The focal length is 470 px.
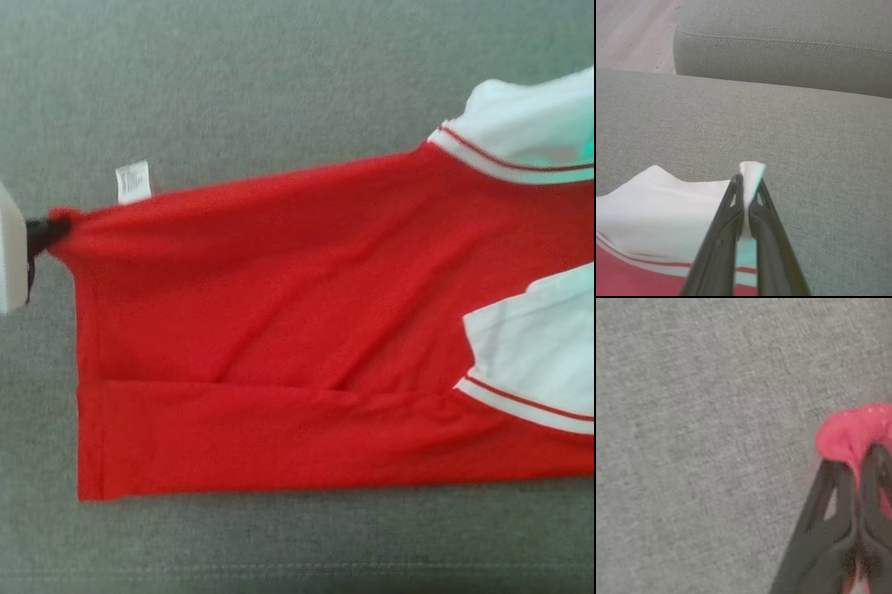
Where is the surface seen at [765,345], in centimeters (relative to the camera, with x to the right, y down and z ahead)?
(0.7, -3.1, 14.8)

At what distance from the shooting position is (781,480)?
146 millimetres

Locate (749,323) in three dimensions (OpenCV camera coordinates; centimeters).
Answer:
(0.2, -3.8, 14.8)

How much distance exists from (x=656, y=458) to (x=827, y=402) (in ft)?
0.175

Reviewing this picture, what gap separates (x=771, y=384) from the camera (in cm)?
14.7

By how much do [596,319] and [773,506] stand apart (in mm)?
77

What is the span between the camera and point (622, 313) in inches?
5.94

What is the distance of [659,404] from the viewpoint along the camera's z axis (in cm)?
14.9

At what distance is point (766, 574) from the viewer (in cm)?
14.6

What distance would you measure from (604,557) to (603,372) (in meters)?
0.054

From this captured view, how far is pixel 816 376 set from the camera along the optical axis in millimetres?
146

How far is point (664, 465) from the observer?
5.83 inches

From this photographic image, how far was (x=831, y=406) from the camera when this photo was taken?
0.146 metres

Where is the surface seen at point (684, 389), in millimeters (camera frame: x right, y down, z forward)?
(-17, -17, 149)

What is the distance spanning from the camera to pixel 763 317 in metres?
0.148
